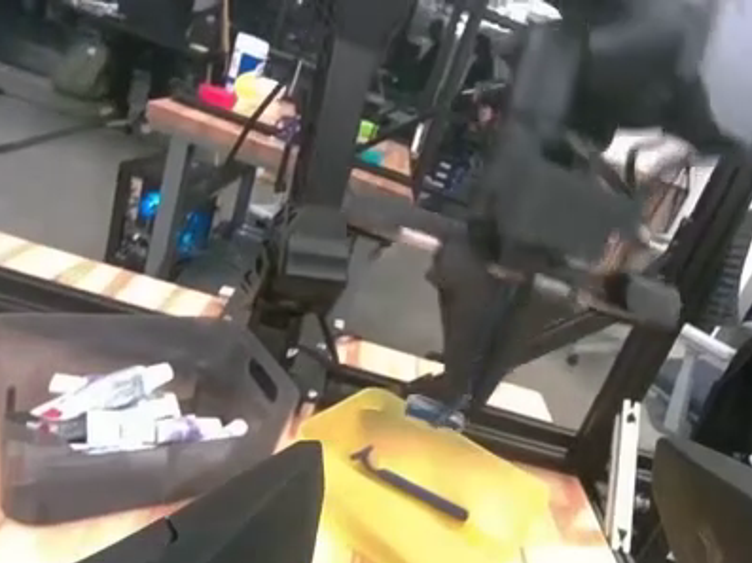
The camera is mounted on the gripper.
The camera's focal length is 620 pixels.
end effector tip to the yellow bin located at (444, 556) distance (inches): 14
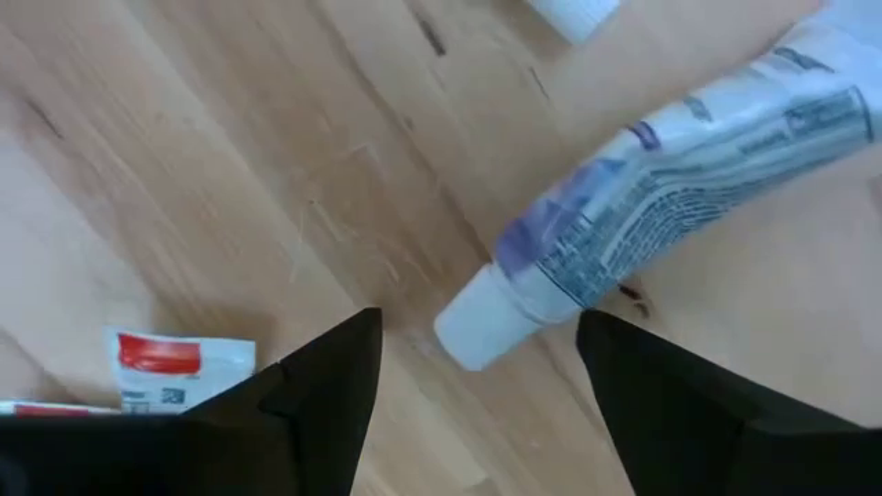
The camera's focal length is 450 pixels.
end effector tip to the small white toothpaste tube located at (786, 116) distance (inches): 3
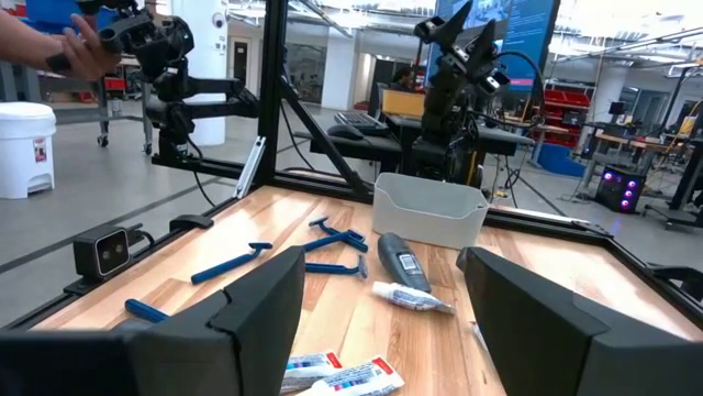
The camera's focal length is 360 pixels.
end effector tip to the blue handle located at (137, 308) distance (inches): 13
